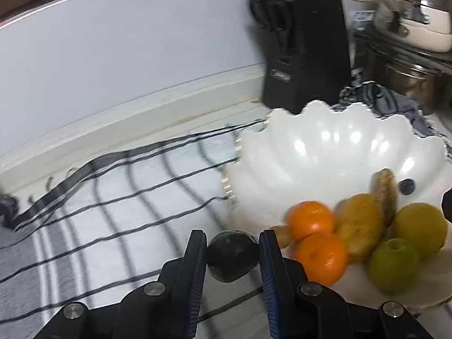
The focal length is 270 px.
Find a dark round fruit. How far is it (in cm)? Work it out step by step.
Position in the image: (233, 255)
Opposite edges: (218, 233), (244, 275)
Span in the image = sqrt((244 - 218)^2 + (275 - 233)^2) = 49 px
Real span ≈ 2.4 cm
Depth = focal length * real span / span in the image = 270 * 2.4 / 49 = 13.2 cm
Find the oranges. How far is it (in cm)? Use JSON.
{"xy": [322, 258], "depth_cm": 19.8}
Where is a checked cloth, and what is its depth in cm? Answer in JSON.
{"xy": [129, 205], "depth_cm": 32.1}
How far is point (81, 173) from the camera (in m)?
0.341
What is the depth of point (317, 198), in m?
0.308
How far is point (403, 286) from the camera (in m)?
0.184
